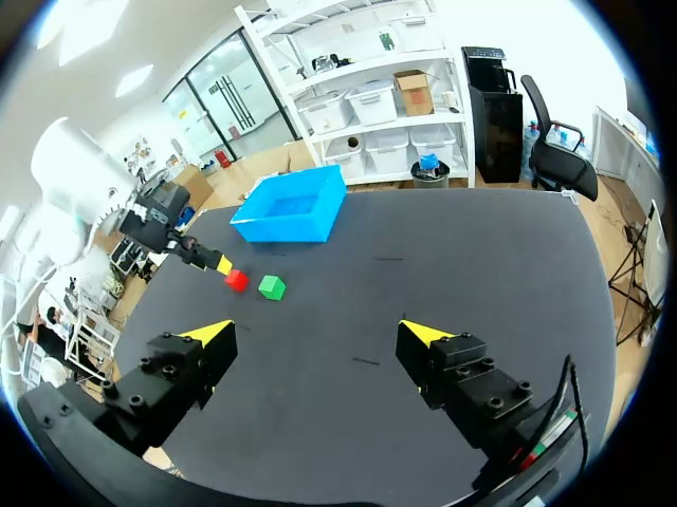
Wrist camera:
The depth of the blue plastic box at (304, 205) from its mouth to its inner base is 7 cm.
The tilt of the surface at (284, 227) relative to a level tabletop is 89°.
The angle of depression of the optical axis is 46°.
